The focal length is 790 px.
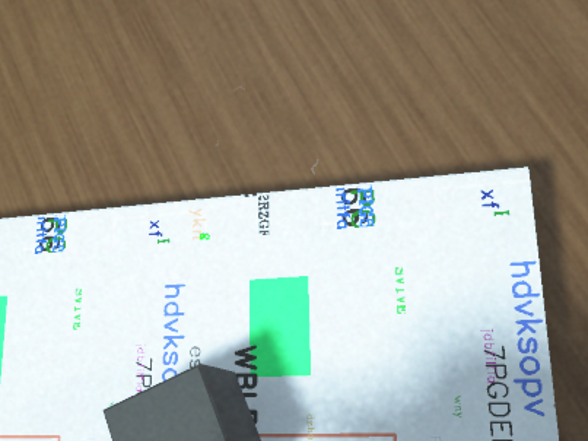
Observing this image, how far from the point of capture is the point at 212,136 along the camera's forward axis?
0.801ft

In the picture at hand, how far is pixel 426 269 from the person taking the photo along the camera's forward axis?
20.0 centimetres

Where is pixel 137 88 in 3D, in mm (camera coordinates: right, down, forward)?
(-51, -43, 256)

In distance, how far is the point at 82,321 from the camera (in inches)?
8.67

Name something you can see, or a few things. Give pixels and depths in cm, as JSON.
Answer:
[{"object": "book", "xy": [320, 345], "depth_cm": 20.2}]

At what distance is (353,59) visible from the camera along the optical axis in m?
0.239

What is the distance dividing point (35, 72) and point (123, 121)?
0.041m

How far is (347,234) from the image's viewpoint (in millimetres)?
207

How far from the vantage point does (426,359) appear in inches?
7.66

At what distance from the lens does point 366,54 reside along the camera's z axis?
0.238m

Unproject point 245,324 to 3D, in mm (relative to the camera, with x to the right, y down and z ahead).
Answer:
(-13, 27, 208)

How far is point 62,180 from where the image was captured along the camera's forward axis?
10.00 inches
